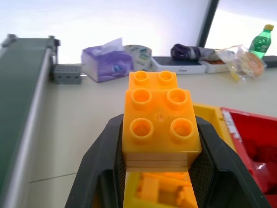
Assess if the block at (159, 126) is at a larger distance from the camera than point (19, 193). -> no
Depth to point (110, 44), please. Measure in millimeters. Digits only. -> 459
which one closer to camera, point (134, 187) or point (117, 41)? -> point (134, 187)
